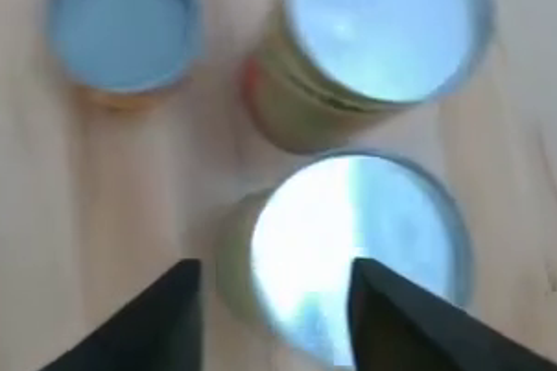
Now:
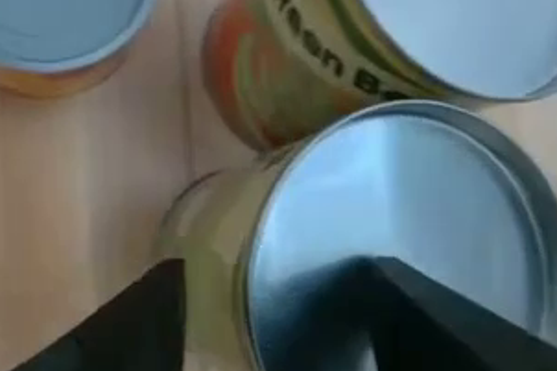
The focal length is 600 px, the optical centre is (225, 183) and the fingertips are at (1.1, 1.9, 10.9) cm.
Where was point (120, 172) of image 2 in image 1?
[192, 163]
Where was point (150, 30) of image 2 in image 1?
[202, 58]
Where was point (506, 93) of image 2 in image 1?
[416, 95]
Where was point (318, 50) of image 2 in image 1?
[301, 85]
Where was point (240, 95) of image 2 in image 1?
[263, 110]
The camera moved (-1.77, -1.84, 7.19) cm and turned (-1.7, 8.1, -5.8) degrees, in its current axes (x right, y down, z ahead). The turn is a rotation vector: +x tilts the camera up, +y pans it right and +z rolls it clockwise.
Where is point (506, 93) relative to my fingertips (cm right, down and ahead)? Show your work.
In image 1: (416, 95)
Lens distortion: small
With the camera's turn undone = (416, 95) rotated by (1.7, -8.1, 5.8) degrees = (335, 95)
Shift in x = 335 - 506 = -171 px
Pixels from centre = 335 - 225 = 110 px
Depth = (focal length * move right - pixels from centre * move ahead) / shift = (600 * (-1.77) - 110 * 7.19) / (-171) = (-1062 - 790.9) / (-171) = -1852.9 / (-171) = 10.8 cm
Right of the camera = (x - centre x) * depth / focal length = (506 - 225) * 10.8 / 600 = 5.1 cm
Down from the camera = (y - centre y) * depth / focal length = (93 - 183) * 10.8 / 600 = -1.6 cm
From the fingertips = (right, down, depth) - fingertips = (5.1, -1.6, 10.8) - (1.1, 1.9, 10.9) = (4.0, -3.5, -0.1) cm
Between the fingers? no
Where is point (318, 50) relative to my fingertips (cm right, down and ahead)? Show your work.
In image 1: (301, 85)
Lens distortion: small
With the camera's turn undone = (301, 85) rotated by (1.7, -8.1, 5.8) degrees = (226, 71)
Shift in x = 226 - 318 = -92 px
Pixels from centre = 226 - 225 = 1 px
Depth = (focal length * move right - pixels from centre * move ahead) / shift = (600 * (-1.77) - 1 * 7.19) / (-92) = (-1062 - 7.19) / (-92) = -1069.19 / (-92) = 11.6 cm
Right of the camera = (x - centre x) * depth / focal length = (318 - 225) * 11.6 / 600 = 1.8 cm
Down from the camera = (y - centre y) * depth / focal length = (50 - 183) * 11.6 / 600 = -2.6 cm
From the fingertips = (right, down, depth) - fingertips = (1.8, -2.6, 11.6) - (1.1, 1.9, 10.9) = (0.7, -4.5, 0.7) cm
Between the fingers? no
